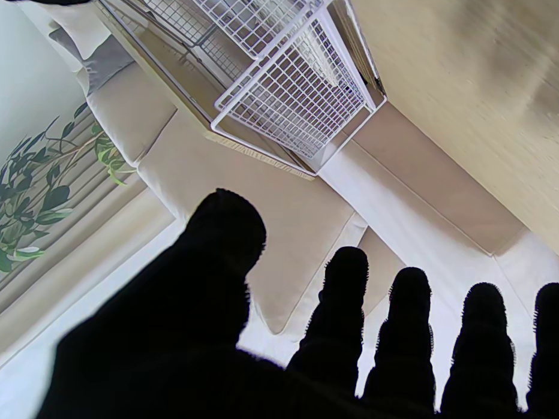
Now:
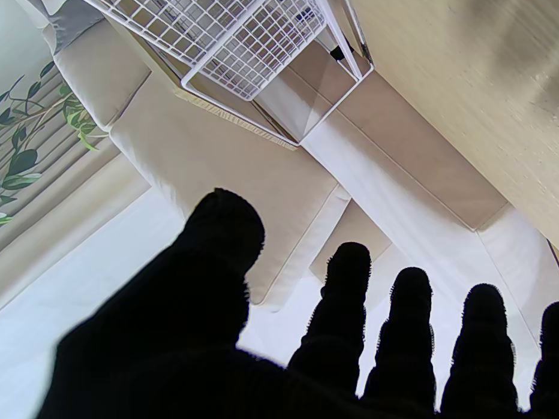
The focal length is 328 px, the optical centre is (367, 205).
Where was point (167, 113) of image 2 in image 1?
[191, 149]
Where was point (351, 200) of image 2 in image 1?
[368, 227]
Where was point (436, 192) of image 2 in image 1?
[452, 217]
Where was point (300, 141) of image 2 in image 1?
[317, 171]
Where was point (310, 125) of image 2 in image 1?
[327, 156]
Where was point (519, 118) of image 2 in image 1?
[533, 151]
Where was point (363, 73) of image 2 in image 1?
[377, 104]
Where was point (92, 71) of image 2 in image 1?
[122, 112]
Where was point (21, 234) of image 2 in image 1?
[52, 266]
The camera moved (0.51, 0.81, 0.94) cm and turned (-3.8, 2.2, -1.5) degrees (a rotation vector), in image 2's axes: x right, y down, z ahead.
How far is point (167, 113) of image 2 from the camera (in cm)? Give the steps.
In image 1: (191, 149)
Lens distortion: small
With the camera's turn undone = (191, 149) rotated by (3.8, -2.2, 1.5) degrees = (174, 120)
Parallax in x = 174 - 167 = 7 px, too small to triangulate
Estimated depth ≈ 51.2 cm
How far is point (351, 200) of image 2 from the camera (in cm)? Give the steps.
In image 1: (368, 227)
Lens distortion: small
With the camera's turn undone = (368, 227) rotated by (3.8, -2.2, 1.5) degrees = (355, 205)
Parallax in y = 205 - 200 = 5 px, too small to triangulate
Estimated depth ≈ 52.4 cm
